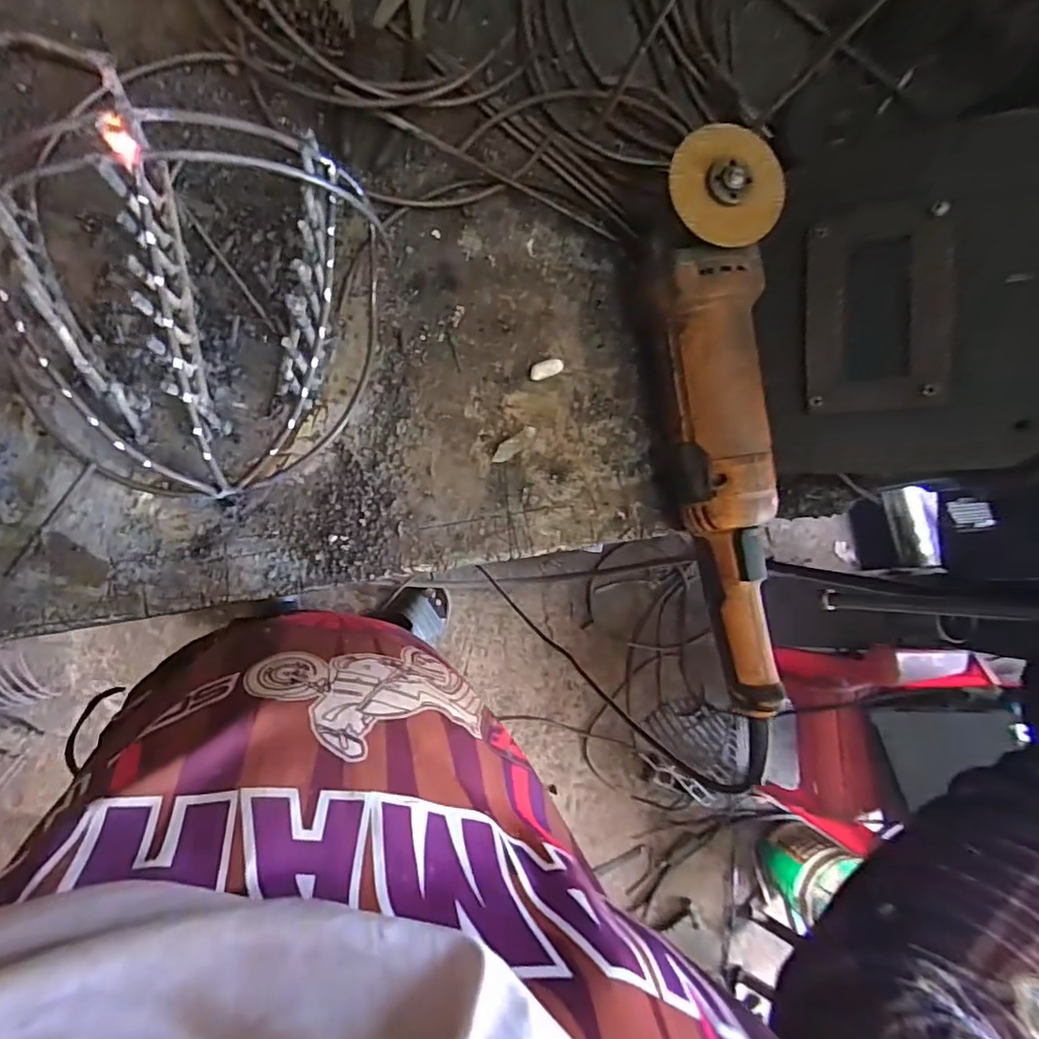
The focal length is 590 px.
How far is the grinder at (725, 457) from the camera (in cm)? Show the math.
Edge pixels: (736, 125), (732, 696)
Real span ≈ 39.6 cm
Span in pixels = √((736 - 732)² + (696 - 125)²) = 571 px
Distance from the camera = focal length · real span / span in pixels = 590 · 39.6 / 571 = 40.9 cm
